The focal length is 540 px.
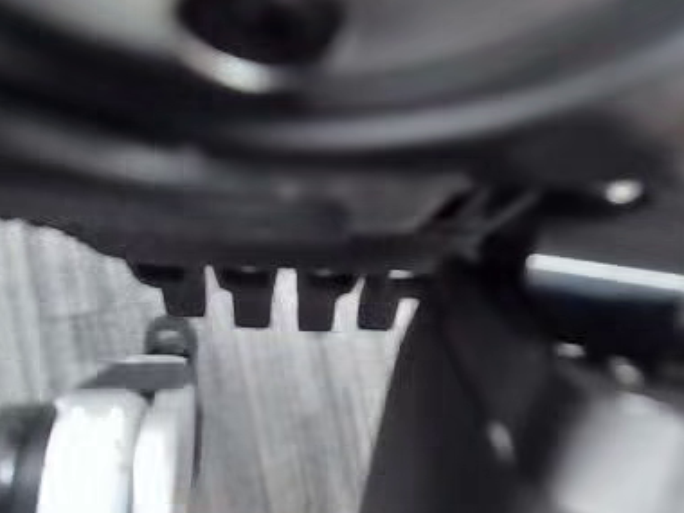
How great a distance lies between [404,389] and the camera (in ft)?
0.235

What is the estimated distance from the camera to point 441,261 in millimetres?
66

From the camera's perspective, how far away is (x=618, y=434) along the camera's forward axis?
0.042m

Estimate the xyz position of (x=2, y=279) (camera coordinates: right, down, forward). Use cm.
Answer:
(-32.3, 2.2, 48.8)

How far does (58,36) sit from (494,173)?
0.039 m

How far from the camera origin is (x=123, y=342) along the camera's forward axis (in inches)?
19.94

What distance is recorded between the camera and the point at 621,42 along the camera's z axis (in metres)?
0.047

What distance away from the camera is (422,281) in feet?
0.242

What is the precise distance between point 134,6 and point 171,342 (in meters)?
0.439

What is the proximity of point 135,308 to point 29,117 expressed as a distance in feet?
1.659

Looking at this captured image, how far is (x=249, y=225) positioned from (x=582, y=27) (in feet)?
0.114

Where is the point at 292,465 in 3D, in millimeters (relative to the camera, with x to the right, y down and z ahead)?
(-51, 217, 532)

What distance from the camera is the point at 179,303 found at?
124mm

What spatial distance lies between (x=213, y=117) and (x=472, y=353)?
34mm

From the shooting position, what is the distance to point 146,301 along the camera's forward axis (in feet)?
1.700

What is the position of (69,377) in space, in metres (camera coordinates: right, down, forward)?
(-0.265, 0.116, 0.490)

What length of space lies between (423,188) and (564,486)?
29 millimetres

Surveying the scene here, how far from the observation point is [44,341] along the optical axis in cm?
49.0
